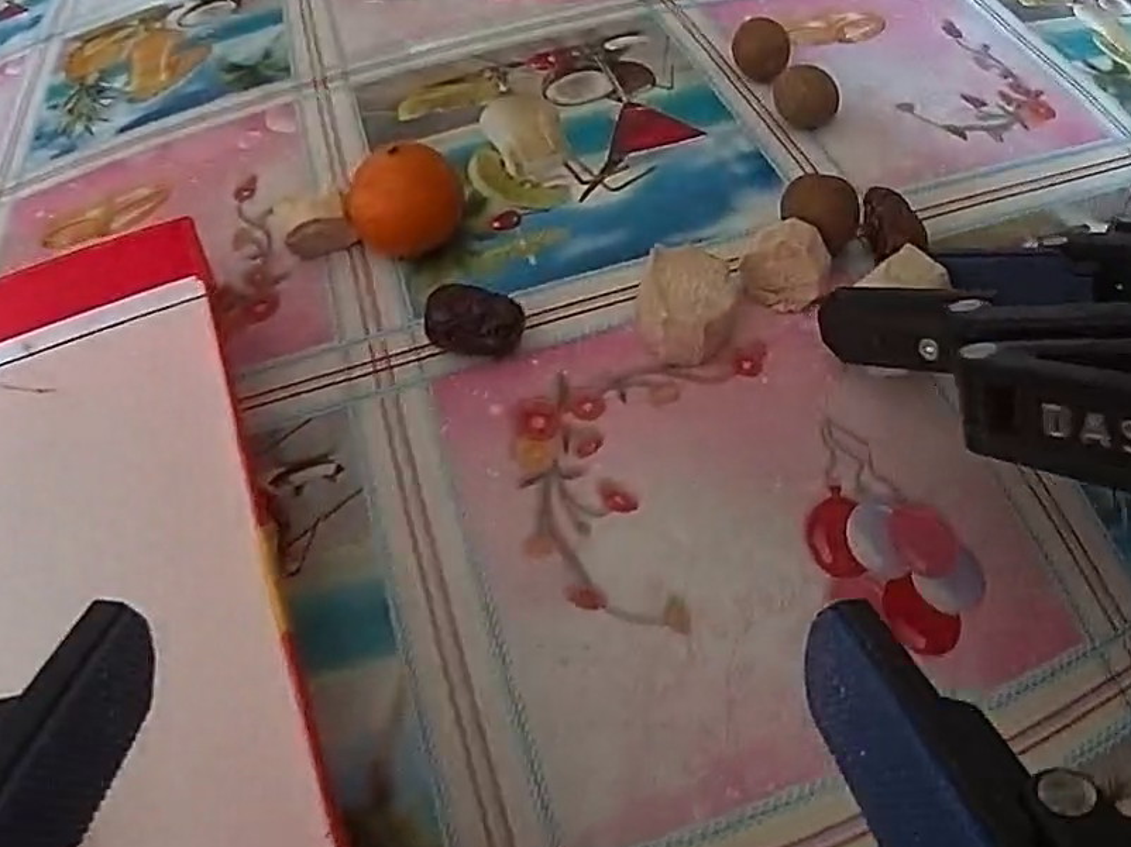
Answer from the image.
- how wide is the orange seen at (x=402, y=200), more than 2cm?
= yes
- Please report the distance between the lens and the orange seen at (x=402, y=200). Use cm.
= 23.4
